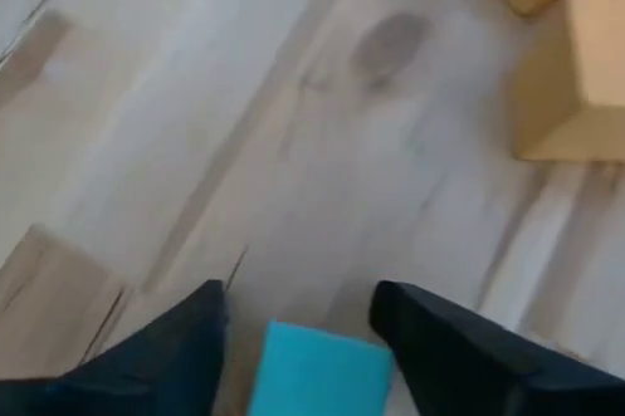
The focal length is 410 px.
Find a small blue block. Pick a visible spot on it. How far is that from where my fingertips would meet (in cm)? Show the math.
Where the fingertips would meet: at (316, 297), depth ~ 10.9 cm
Small blue block: at (321, 394), depth ~ 7.8 cm
Forward = object depth - fingertip depth = 7.8 - 10.9 = -3.1 cm
Right of the fingertips ~ -0.2 cm
Down from the fingertips ~ 1.3 cm
Distance = sqrt(forward**2 + right**2 + down**2) = sqrt((-3.1)**2 + (-0.2)**2 + 1.3**2) = 3.4 cm
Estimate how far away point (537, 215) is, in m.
0.080
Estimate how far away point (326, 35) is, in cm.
8.9
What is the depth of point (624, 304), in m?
0.076
